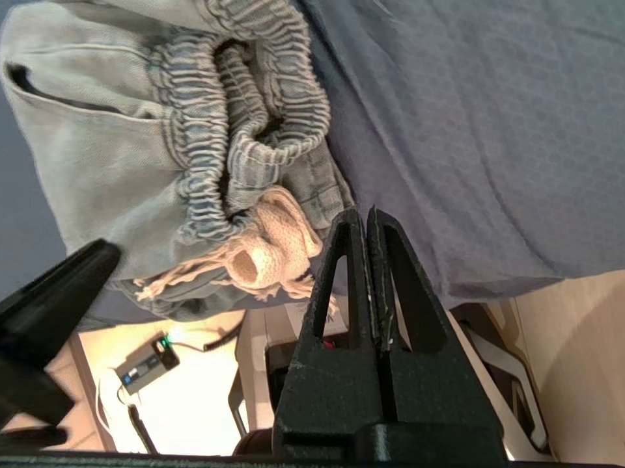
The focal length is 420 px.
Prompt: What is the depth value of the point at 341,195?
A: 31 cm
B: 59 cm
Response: A

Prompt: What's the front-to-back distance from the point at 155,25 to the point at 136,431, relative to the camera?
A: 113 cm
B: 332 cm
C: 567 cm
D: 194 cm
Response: A

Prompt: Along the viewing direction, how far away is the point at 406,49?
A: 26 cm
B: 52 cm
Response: A

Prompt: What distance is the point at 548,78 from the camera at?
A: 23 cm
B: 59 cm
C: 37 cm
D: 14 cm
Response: A

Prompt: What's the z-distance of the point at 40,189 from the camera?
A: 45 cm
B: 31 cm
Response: A

